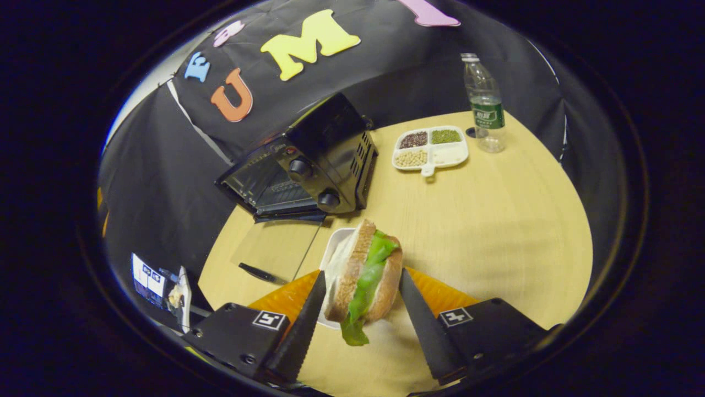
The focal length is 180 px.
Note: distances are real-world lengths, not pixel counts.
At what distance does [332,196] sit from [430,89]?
49.9cm

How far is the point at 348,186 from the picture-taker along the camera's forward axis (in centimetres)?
28.4

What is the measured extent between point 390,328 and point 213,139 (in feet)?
4.672

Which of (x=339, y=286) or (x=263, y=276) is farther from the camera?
(x=263, y=276)

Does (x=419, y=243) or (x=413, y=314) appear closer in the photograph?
(x=413, y=314)

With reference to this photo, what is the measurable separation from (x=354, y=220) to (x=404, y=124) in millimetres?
379

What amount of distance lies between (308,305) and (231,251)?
624mm

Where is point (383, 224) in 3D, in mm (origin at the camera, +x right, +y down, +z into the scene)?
(45, 41, 284)

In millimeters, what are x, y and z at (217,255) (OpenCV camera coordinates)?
(-625, 271, 589)

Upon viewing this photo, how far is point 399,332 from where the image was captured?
0.489 ft

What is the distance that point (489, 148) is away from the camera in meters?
0.249

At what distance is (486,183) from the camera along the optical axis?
0.230 m

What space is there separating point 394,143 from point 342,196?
0.262m

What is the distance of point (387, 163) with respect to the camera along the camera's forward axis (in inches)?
15.30

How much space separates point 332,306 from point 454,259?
16.2 centimetres

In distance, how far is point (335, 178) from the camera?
256mm

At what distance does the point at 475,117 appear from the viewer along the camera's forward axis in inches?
9.13

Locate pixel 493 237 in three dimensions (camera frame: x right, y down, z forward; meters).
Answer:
(0.181, 0.052, 0.175)

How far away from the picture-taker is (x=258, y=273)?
26.1cm

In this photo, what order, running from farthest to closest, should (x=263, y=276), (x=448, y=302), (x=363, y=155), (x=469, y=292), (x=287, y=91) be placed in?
1. (x=287, y=91)
2. (x=363, y=155)
3. (x=263, y=276)
4. (x=469, y=292)
5. (x=448, y=302)

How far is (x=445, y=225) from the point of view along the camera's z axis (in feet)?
0.748

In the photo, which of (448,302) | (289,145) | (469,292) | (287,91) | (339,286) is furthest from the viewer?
(287,91)

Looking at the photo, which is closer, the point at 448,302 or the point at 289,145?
the point at 448,302
